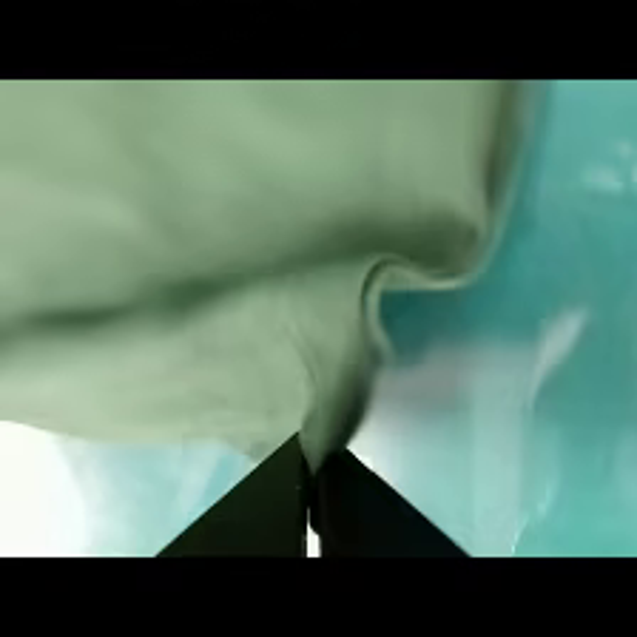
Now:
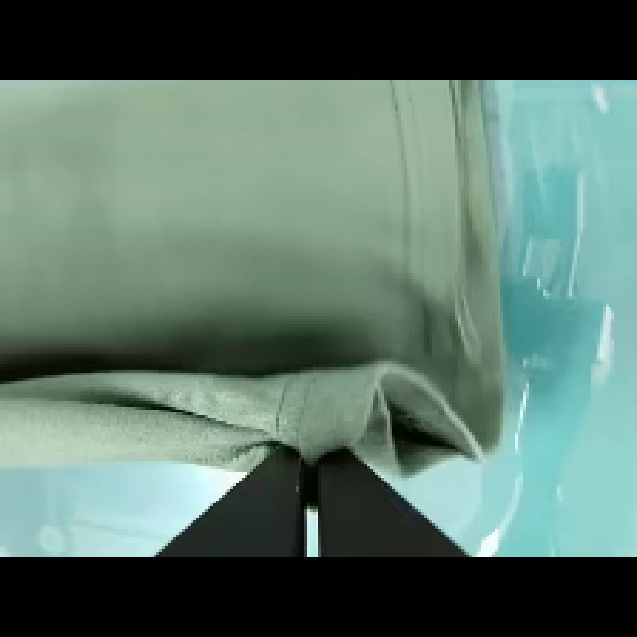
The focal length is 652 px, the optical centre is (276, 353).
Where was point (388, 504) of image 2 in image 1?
on the gripper
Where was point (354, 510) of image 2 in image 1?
on the gripper
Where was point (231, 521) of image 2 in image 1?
on the gripper
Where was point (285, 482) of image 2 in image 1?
on the gripper
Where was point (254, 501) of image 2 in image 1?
on the gripper
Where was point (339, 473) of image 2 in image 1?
on the gripper
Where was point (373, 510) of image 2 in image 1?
on the gripper
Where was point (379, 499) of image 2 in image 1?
on the gripper
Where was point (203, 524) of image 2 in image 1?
on the gripper
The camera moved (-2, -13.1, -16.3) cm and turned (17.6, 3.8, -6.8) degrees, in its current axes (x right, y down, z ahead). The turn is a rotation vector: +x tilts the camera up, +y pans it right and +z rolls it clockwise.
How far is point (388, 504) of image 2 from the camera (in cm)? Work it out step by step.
Same point in image 1: it moves with the camera, so can't triangulate
Estimated depth: about 12.4 cm
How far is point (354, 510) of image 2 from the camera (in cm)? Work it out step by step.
Same point in image 1: it moves with the camera, so can't triangulate
Estimated depth: about 12.3 cm
